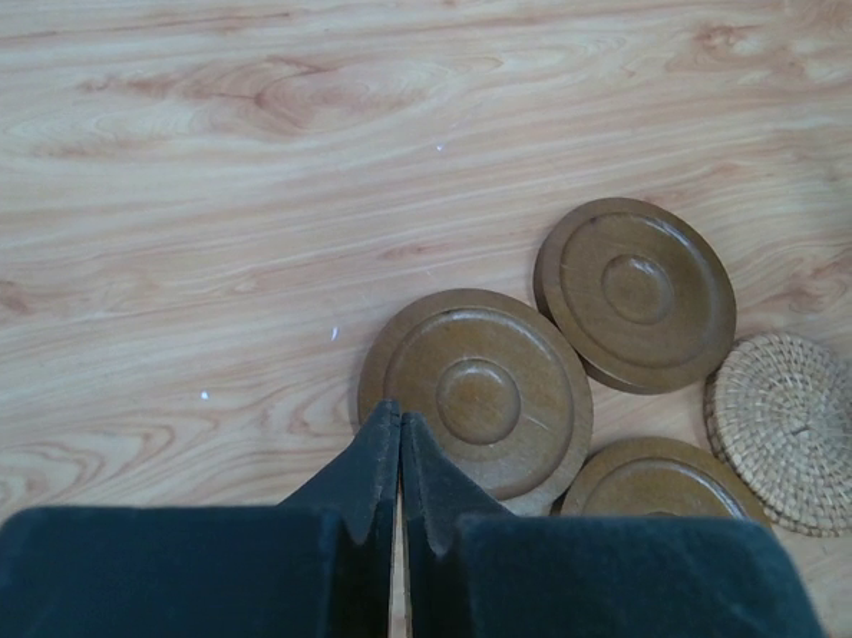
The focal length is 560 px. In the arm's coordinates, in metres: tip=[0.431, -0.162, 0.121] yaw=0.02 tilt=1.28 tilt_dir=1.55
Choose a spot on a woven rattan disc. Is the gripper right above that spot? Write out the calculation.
Woven rattan disc: pixel (781, 393)
Where the gripper would land: (365, 482)
Gap right in the image ≈ 0.214 m
Gap up in the image ≈ 0.055 m
Image right, in the arm's axes = (cos(yaw), sin(yaw)) = (cos(0.02), sin(0.02)) = (1.000, 0.020)
Image up, in the arm's axes = (-sin(yaw), cos(yaw)) = (-0.020, 1.000)
Move = gap right × image right + gap up × image up = 0.214 × (1.000, 0.020) + 0.055 × (-0.020, 1.000) = (0.213, 0.059) m
Target = tip + move = (0.431, -0.162) + (0.213, 0.059) = (0.644, -0.103) m
Length of the move = √(0.213² + 0.059²) = 0.221 m
Lined up (within 0.02 m)? 0.221 ≥ 0.02, so no
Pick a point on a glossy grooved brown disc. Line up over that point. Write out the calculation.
Glossy grooved brown disc: pixel (630, 283)
Where the gripper would land: (365, 482)
Gap right in the image ≈ 0.133 m
Gap up in the image ≈ 0.108 m
Image right, in the arm's axes = (cos(yaw), sin(yaw)) = (cos(0.02), sin(0.02)) = (1.000, 0.020)
Image up, in the arm's axes = (-sin(yaw), cos(yaw)) = (-0.020, 1.000)
Move = gap right × image right + gap up × image up = 0.133 × (1.000, 0.020) + 0.108 × (-0.020, 1.000) = (0.131, 0.111) m
Target = tip + move = (0.431, -0.162) + (0.131, 0.111) = (0.562, -0.051) m
Length of the move = √(0.131² + 0.111²) = 0.172 m
Already lined up (within 0.02 m)? 0.172 ≥ 0.02, so no
